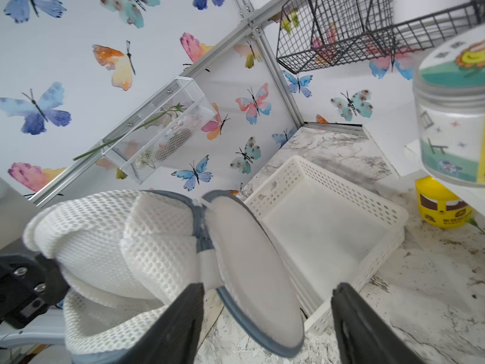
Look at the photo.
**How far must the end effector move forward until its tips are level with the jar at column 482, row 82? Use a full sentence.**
In the pointing direction, the distance still to close between the jaws and the jar at column 482, row 82 is 7.5 cm.

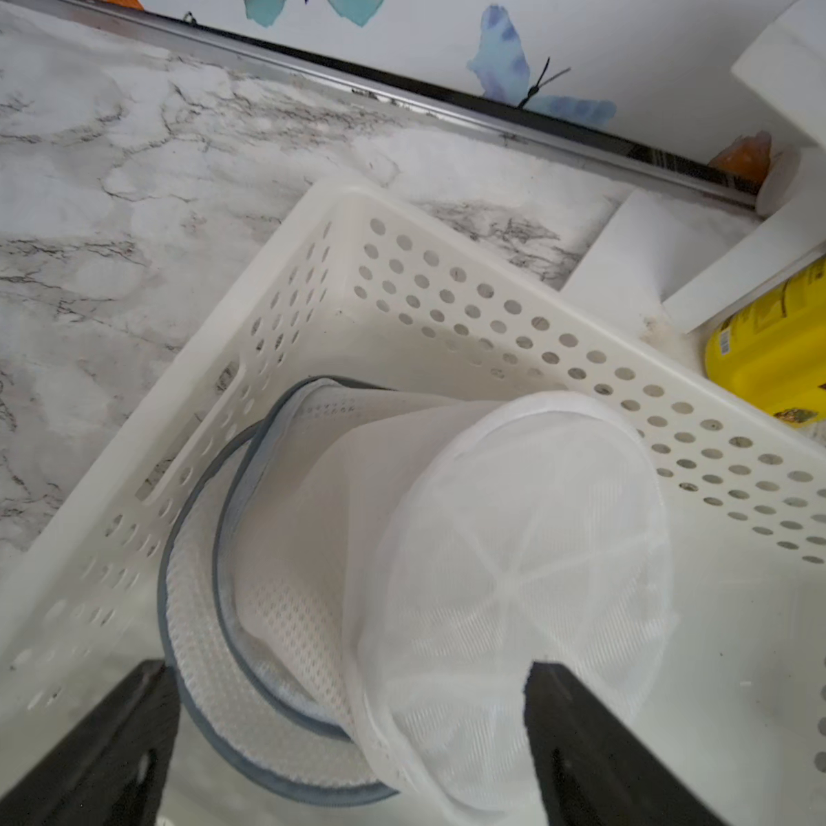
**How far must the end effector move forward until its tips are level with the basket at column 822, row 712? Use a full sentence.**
In the pointing direction, the distance still to close between the jaws and the basket at column 822, row 712 is 8.9 cm.

